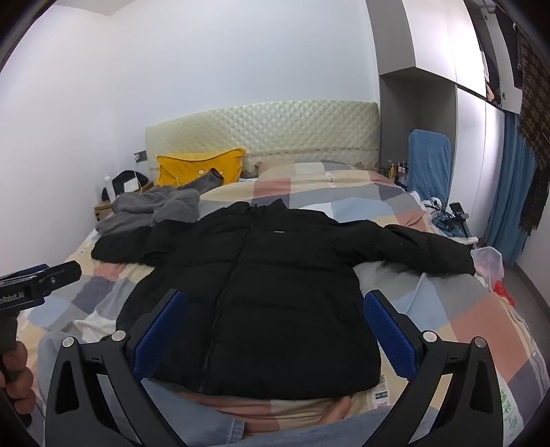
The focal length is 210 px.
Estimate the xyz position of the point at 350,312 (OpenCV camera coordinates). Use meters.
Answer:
(0.129, 0.141, 0.319)

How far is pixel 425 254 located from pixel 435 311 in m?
0.151

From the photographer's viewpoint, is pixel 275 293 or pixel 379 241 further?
pixel 379 241

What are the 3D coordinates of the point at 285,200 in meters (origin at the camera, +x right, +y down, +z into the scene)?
(0.051, -0.120, 0.912)

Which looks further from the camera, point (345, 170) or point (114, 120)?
point (114, 120)

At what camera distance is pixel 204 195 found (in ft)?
3.252

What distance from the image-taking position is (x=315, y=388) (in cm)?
22.2

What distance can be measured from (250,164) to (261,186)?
1.395ft

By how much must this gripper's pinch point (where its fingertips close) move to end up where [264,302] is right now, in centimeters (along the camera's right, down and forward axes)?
(-1.7, 9.4, 22.7)

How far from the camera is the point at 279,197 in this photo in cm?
95.3

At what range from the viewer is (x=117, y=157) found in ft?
4.716

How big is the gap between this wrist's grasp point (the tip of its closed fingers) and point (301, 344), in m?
0.203

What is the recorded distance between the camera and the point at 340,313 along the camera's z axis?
0.321 metres

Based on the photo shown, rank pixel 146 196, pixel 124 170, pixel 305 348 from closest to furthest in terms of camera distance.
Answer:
pixel 305 348 < pixel 146 196 < pixel 124 170

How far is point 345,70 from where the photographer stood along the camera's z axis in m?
1.105

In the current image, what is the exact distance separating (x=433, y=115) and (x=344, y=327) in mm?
1565

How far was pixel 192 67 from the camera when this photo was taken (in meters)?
1.116

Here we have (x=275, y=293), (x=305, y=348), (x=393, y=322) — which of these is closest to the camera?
(x=393, y=322)

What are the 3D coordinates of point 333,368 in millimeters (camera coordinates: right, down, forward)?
(84, 195, 238)

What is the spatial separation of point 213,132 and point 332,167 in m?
0.813

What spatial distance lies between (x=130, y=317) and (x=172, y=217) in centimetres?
49.0

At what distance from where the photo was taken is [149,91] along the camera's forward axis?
1.183m

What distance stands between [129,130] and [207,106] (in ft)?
2.490

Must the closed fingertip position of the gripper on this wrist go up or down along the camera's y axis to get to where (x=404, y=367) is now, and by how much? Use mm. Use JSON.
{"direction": "down", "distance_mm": 20}

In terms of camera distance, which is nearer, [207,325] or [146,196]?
[207,325]

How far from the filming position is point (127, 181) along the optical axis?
4.574ft

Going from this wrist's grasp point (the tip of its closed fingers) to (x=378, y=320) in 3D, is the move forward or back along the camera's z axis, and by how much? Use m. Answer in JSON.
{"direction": "back", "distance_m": 0.040}
